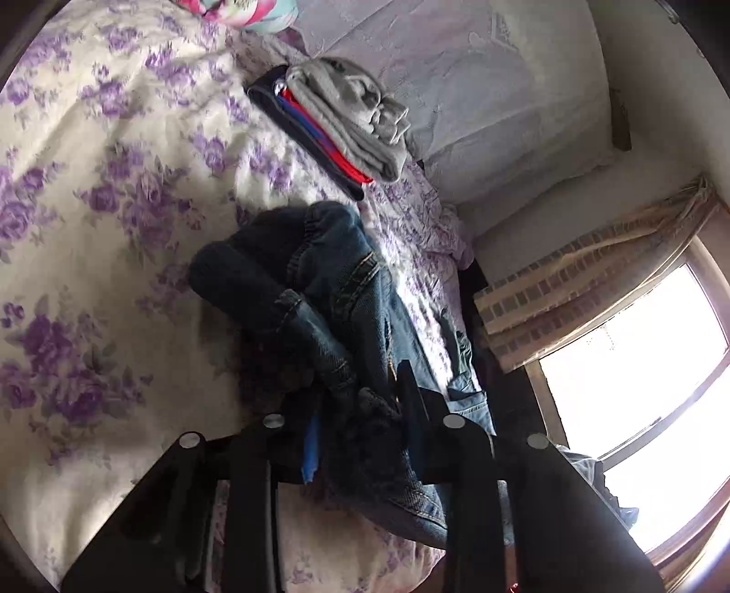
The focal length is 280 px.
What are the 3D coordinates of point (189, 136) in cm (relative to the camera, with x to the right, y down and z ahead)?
(-12.9, -12.1, 15.3)

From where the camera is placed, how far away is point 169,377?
9.2cm

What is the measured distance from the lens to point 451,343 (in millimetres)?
595

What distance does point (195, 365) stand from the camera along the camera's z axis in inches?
4.17

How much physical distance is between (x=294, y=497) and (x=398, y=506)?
5.1cm

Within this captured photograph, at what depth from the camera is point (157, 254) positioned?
109mm

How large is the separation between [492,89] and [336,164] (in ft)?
2.22

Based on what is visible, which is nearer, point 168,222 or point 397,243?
point 168,222

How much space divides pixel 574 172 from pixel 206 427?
148.5cm

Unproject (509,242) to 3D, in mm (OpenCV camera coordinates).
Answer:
(598, -233, 1018)

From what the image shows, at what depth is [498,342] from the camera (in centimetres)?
87.8

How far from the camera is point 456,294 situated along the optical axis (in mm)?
905

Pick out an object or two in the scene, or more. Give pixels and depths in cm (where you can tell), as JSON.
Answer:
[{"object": "colourful pillow", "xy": [237, 11]}, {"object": "floral bedspread", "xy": [91, 227]}, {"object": "checked curtain", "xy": [570, 283], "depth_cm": 73.0}, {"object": "bright window", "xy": [639, 365]}]

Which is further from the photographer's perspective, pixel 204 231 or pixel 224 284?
pixel 204 231

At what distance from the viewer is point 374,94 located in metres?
0.37

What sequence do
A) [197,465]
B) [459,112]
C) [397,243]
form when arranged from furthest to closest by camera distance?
[459,112]
[397,243]
[197,465]

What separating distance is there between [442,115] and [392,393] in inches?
33.96

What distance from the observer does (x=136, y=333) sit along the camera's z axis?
87 mm
